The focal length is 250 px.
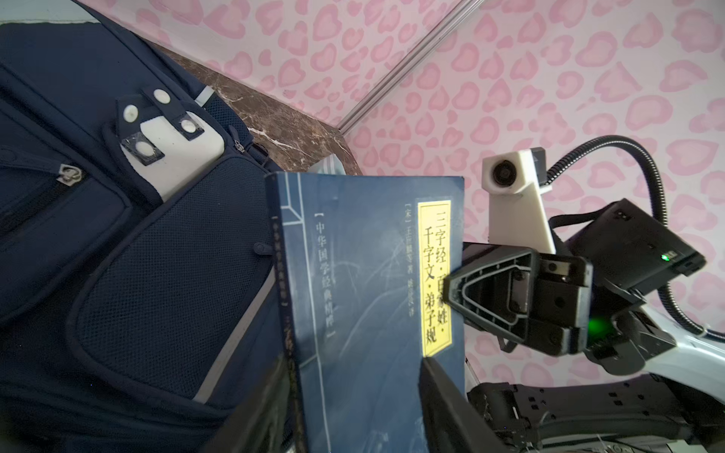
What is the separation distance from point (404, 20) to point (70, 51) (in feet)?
2.22

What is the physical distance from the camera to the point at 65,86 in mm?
202

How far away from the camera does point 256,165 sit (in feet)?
1.08

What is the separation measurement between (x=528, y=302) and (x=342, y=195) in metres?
0.17

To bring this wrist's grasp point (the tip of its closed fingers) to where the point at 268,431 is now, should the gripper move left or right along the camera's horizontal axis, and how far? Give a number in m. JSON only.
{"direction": "left", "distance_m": 0.024}

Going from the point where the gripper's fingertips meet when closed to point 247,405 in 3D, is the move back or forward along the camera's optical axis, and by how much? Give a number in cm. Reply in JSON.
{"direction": "back", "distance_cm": 2.5}

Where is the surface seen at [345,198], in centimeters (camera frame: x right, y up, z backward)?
(-0.3, 1.1, -11.0)

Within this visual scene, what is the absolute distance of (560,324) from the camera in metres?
0.18

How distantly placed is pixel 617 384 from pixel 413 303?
0.46 m

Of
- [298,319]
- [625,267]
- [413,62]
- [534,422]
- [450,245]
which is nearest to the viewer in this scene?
[298,319]

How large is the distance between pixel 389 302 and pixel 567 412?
43.8cm

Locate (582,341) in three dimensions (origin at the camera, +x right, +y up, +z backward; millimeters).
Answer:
(163, -76, -179)

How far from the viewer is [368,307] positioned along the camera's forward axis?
0.395ft

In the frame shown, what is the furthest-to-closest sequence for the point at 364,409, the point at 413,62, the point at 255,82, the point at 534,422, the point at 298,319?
the point at 413,62 → the point at 255,82 → the point at 534,422 → the point at 364,409 → the point at 298,319

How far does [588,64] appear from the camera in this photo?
1.953 ft

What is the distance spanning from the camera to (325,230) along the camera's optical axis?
0.10 metres

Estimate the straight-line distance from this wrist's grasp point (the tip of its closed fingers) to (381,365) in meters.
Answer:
0.04

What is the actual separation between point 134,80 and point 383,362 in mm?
335

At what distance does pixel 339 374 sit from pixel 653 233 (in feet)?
0.86

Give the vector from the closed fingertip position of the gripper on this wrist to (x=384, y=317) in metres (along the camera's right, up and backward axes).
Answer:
(0.017, 0.008, -0.034)

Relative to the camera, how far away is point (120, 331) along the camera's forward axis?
165mm

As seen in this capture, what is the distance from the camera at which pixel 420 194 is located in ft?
0.49

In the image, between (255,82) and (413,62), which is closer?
(255,82)

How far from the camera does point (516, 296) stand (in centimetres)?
18.9

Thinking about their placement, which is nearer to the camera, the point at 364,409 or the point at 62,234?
the point at 364,409

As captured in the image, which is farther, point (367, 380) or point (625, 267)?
point (625, 267)

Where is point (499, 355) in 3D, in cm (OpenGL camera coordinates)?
(41.7, -34.3, -71.7)
